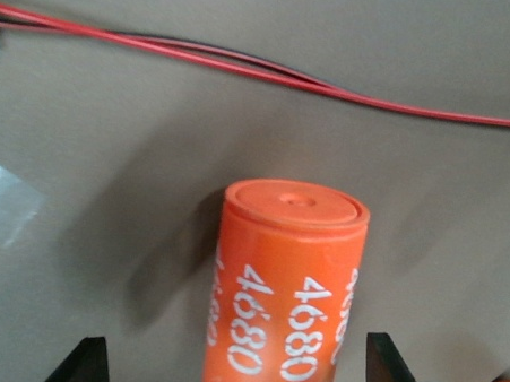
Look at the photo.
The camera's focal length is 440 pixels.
Prompt: Going by the picture from the wrist, should the gripper shift up or shift down to point at the orange cylinder near (283, 315)?
a: down
b: up
Response: b

Prompt: sideways move needed to align with the orange cylinder near (283, 315)?
Response: 1.5 centimeters right

